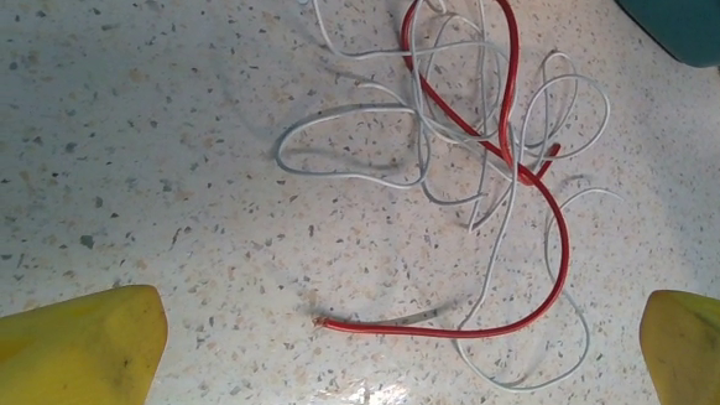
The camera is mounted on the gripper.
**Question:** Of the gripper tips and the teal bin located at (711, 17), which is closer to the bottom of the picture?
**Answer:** The gripper tips are closer to the bottom edge than the teal bin located at (711, 17).

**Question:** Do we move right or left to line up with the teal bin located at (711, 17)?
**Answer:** That's right.

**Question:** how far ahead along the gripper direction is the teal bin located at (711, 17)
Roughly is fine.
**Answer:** About 23 cm along the axis.

